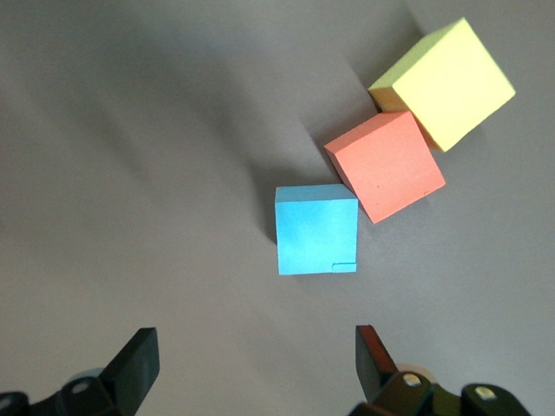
What's the sideways correction so the jaws line up with the light blue cube seen at (316, 230)? (Unit: cm) A rough figure will do. Digits only. Use signs: + is right.
Answer:
+4
Approach-axis distance from fingertips to the light blue cube seen at (316, 230), please. (Unit: cm) A rough figure will do. Digits only.
Answer:
10
